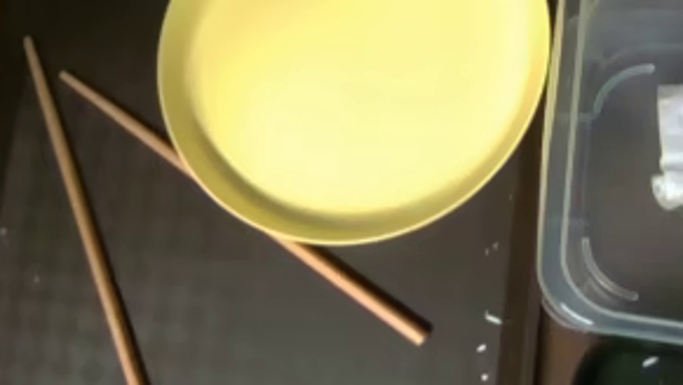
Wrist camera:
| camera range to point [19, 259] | 400 mm |
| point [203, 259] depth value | 376 mm |
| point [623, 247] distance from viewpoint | 329 mm |
